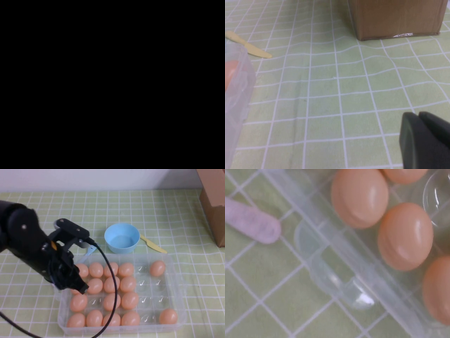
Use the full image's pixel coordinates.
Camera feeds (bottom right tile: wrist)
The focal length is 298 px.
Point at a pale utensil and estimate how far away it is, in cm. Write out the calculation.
Position in the image: (251, 222)
Opposite edges: (242, 233), (257, 208)
Size in the image = sqrt((257 - 242)^2 + (233 - 208)^2) = 29 px
Actual size ≈ 2.6 cm
Distance from the camera = focal length * actual size / size in the image = 298 * 2.6 / 29 = 26.7 cm
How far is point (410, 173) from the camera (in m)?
0.224
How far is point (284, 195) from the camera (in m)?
0.260
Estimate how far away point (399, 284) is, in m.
0.269
